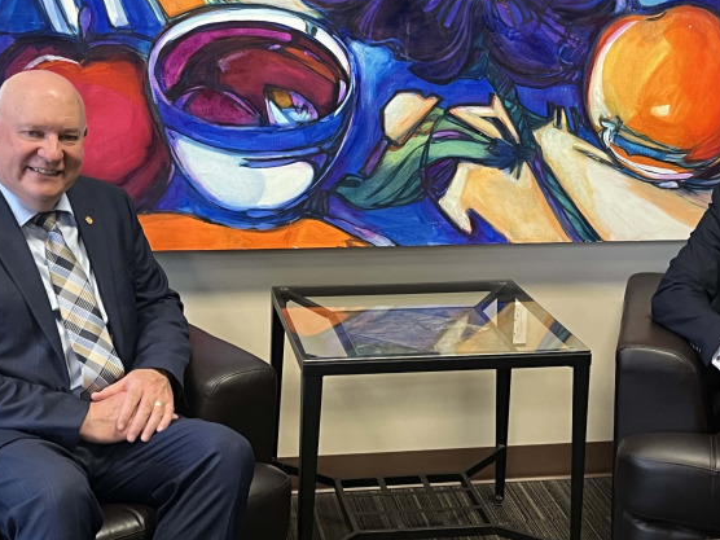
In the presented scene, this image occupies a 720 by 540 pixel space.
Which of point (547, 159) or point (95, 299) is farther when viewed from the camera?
point (547, 159)

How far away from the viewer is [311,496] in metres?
2.93

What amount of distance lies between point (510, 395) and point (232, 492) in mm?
1404

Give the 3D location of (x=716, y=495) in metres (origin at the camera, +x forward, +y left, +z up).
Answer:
(2.82, -0.89, -0.57)

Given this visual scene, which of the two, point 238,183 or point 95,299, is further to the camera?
point 238,183

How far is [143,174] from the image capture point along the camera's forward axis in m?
3.33

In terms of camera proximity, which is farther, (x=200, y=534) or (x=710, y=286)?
(x=710, y=286)

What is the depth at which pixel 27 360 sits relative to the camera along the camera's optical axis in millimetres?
2709

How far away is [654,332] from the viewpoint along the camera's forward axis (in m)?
3.07

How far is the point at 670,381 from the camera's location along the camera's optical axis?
9.69ft

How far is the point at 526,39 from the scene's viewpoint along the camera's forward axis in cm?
342

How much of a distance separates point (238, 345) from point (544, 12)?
4.60 feet

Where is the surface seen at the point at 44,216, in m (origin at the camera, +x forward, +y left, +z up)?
(2.81, 0.77, 0.13)

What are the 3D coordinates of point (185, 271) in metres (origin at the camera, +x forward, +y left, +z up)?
(3.50, 0.53, 0.00)

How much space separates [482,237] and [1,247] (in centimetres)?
148

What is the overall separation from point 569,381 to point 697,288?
2.41 ft

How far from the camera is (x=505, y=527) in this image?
321cm

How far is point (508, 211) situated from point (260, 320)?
0.85m

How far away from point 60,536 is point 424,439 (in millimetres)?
1619

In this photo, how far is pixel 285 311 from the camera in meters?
3.24

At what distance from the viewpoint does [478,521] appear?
11.3 feet
